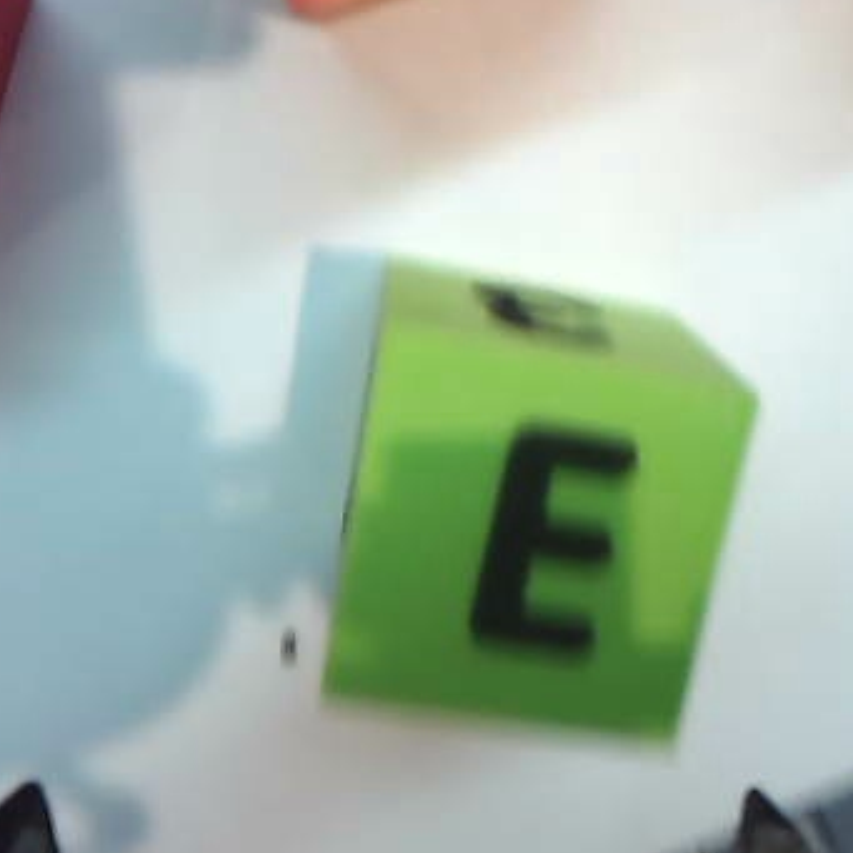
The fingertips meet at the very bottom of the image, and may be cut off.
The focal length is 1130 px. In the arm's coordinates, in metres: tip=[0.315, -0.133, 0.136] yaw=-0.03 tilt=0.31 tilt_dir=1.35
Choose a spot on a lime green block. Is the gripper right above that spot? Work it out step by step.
Lime green block: at (556, 441)
Where the gripper would land: (405, 587)
Offset right in the image: about 0.019 m
Offset up in the image: about 0.020 m
Image right, in the arm's axes = (cos(yaw), sin(yaw)) = (cos(-0.03), sin(-0.03)) = (1.000, -0.030)
Image up, in the arm's axes = (-sin(yaw), cos(yaw)) = (0.030, 1.000)
Move = offset right * image right + offset up * image up = 0.019 * (1.000, -0.030) + 0.020 * (0.030, 1.000) = (0.020, 0.019) m
New position = tip + move = (0.315, -0.133) + (0.020, 0.019) = (0.335, -0.114) m
Distance to move = sqrt(0.020^2 + 0.019^2) = 0.028 m
Lined up (within 0.02 m)? 0.028 >= 0.02, so no
